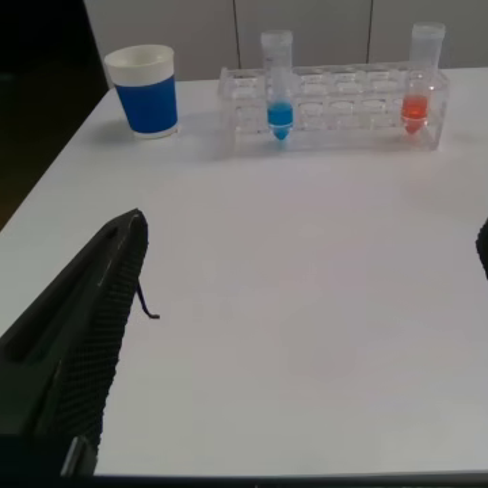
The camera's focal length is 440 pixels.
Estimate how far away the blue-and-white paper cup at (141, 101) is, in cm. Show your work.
True size ~ 10.5 cm
Edges: (138, 46), (144, 137)
Apparent size = sqrt((144 - 138)**2 + (137 - 46)**2) = 91 px
Depth = focal length * true size / apparent size = 440 * 10.5 / 91 = 50.8 cm
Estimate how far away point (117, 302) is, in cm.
9.5
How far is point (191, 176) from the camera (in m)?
0.47
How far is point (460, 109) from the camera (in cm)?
55.9
